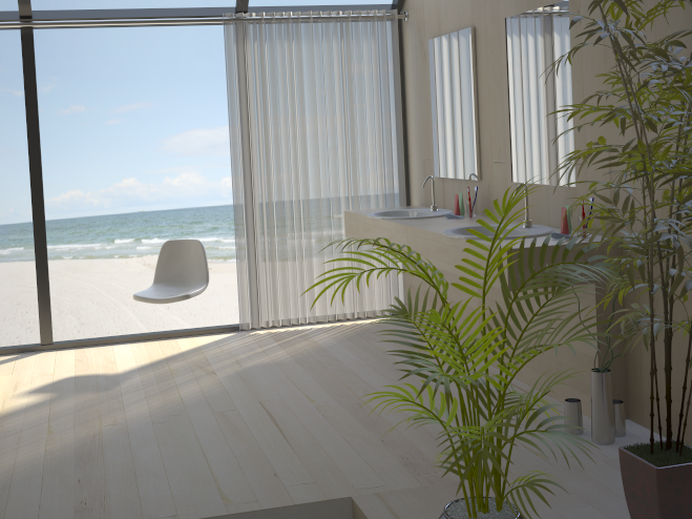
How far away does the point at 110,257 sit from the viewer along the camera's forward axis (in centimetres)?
1600

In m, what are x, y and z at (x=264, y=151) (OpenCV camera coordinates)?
(-0.54, -0.71, 6.10)

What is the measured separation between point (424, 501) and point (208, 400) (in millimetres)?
1644

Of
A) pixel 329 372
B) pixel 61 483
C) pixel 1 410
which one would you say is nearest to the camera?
pixel 61 483

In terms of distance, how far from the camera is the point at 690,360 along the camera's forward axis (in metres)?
2.73

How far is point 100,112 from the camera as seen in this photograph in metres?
15.7

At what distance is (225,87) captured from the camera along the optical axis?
1599 cm

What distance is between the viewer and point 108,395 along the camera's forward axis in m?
4.82

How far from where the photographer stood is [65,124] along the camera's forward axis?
1551 centimetres

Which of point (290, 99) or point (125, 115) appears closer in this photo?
point (290, 99)

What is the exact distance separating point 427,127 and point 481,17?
1.07 m

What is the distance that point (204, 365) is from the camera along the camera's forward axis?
17.6 feet

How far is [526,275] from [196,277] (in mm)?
2485

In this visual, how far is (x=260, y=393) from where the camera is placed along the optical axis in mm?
4743

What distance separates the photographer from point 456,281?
5.47 meters

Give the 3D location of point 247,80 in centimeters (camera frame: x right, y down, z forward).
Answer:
(-65, -117, 600)

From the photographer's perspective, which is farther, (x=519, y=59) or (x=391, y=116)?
(x=391, y=116)

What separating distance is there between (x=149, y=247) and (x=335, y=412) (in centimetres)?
1225

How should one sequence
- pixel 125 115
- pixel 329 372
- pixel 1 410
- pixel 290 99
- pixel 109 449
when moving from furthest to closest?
pixel 125 115 → pixel 290 99 → pixel 329 372 → pixel 1 410 → pixel 109 449

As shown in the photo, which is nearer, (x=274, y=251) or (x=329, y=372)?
(x=329, y=372)

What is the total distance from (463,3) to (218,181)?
11.3 metres

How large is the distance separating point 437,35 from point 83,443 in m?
3.24

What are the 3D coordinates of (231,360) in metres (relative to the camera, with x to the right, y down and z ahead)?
(-0.67, 0.59, 5.45)
